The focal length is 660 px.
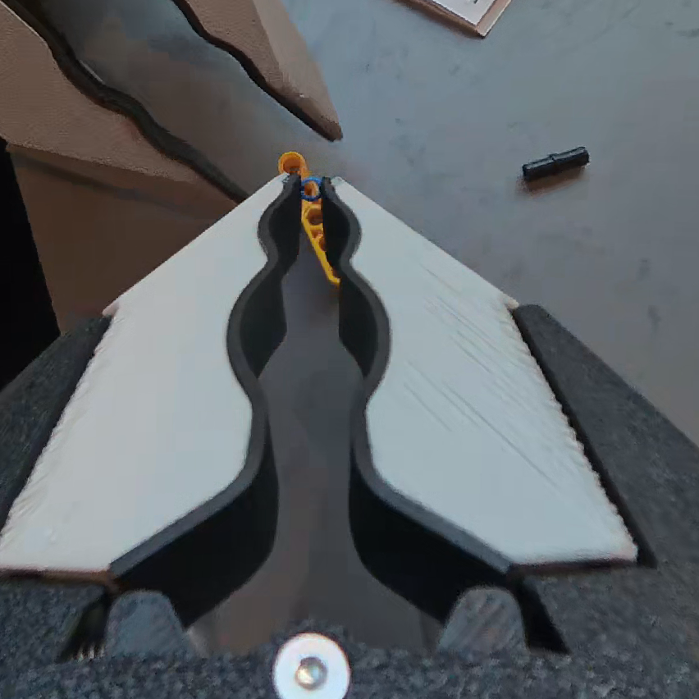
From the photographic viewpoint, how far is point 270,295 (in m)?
0.103

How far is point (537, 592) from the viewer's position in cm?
6.7

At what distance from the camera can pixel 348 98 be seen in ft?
0.592

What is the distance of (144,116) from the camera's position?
0.494ft

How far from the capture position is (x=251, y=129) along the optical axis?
18.2 centimetres

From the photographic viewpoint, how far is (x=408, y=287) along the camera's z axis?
0.334 ft

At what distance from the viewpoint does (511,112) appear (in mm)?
175

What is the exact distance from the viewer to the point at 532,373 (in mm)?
88

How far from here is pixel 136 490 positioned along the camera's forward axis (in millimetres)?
73
